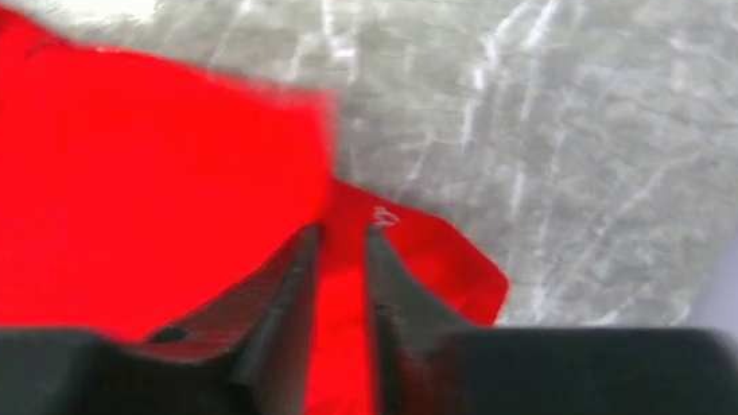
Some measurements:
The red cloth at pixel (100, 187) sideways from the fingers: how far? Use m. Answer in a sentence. The lateral move that lines the hand up with the red cloth at pixel (100, 187) is 0.095 meters to the left.
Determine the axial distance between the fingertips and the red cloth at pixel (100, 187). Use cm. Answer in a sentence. The fingertips would draw level with the red cloth at pixel (100, 187) after a forward move of 4.4 centimeters.
